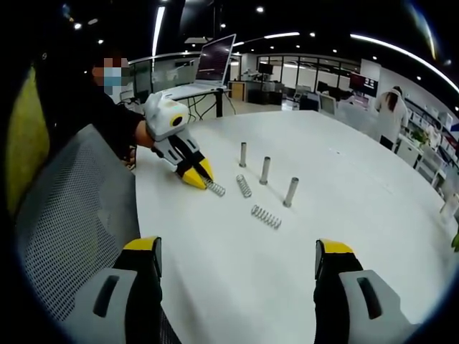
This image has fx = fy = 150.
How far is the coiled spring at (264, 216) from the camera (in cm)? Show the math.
Real span ≈ 5.2 cm
Opposite edges: (252, 208), (279, 225)
Span in the image = √((279 − 252)² + (225 − 208)²) = 32 px
Depth = focal length × real span / span in the image = 150 × 5.2 / 32 = 24.4 cm
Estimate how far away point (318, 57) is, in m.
3.721
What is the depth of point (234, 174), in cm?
32.7
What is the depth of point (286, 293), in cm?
13.6
